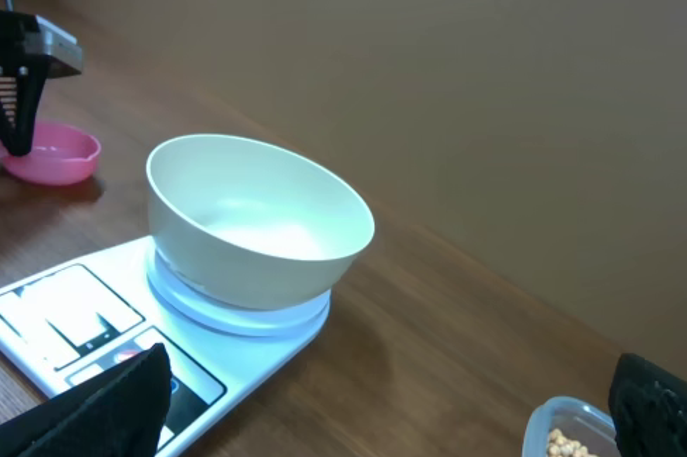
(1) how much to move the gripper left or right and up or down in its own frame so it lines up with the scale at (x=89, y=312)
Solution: The gripper should go 18.8 cm to the left and 10.4 cm down.
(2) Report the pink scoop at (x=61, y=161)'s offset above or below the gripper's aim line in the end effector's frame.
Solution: It's 5.1 cm down.
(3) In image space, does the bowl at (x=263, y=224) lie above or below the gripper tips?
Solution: In the image, the bowl at (x=263, y=224) is above the gripper tips.
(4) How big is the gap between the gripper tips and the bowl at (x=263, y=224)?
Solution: About 32.5 cm from the bowl at (x=263, y=224).
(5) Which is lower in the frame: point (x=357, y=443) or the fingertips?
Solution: In the frame, point (x=357, y=443) appears lower than the fingertips.
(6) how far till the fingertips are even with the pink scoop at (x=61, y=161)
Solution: Estimated 28.8 cm.
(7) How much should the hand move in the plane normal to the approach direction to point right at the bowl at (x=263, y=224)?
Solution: In the gripper's frame, pointing the fingers straight at the bowl at (x=263, y=224) calls for a shift of 11.4 cm to the left and 10.8 cm down.
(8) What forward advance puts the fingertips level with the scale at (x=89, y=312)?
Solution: That'd be 15.4 cm.
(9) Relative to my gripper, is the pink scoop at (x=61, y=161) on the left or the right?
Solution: Left, judging by the image.
